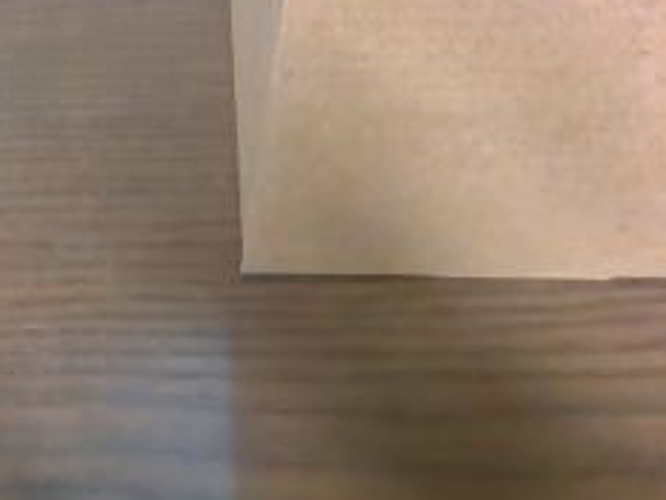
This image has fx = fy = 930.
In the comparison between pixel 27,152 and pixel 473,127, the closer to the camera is pixel 473,127.
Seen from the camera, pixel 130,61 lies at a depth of 258 mm.
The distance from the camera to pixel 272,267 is 223 mm.
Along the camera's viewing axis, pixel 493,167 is 197 mm out.
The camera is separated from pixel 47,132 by 240 mm.
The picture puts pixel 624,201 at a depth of 212 mm.
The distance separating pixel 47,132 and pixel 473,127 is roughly 114 mm.
